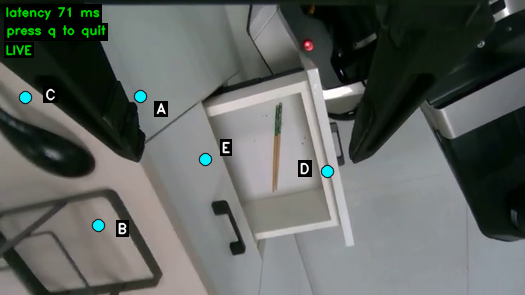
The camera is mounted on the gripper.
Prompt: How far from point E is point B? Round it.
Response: 18 centimeters.

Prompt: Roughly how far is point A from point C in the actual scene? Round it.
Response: 9 centimeters.

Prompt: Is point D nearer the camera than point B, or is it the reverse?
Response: Point B.

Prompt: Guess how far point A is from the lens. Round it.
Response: 29 centimeters.

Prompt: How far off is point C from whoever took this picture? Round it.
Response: 22 centimeters.

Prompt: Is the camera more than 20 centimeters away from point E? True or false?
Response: True.

